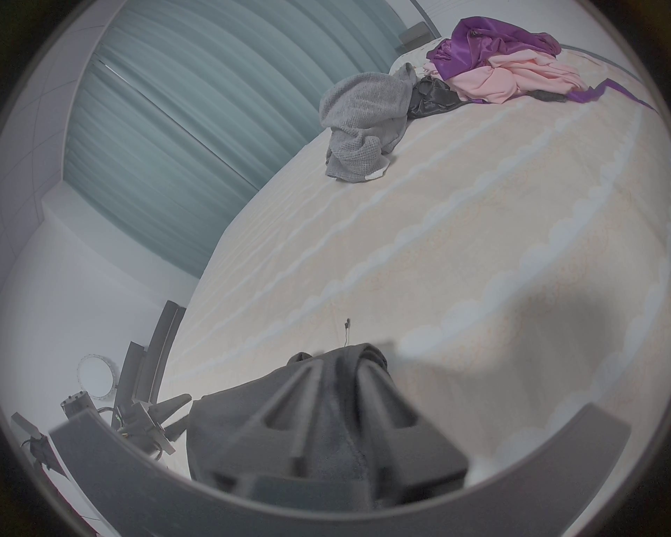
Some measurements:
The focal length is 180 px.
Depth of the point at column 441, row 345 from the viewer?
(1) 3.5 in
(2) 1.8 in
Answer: (1) 3.5 in
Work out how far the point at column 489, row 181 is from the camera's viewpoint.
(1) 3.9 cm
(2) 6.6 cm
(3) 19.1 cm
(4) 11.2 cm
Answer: (4) 11.2 cm
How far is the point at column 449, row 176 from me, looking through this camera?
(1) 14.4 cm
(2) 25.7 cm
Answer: (1) 14.4 cm
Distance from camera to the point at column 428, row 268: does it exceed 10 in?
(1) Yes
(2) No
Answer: (2) No
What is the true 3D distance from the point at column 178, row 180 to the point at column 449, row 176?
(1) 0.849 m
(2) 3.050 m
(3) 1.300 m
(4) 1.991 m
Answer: (4) 1.991 m
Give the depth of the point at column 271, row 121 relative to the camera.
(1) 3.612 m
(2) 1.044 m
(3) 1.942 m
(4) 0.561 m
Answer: (2) 1.044 m
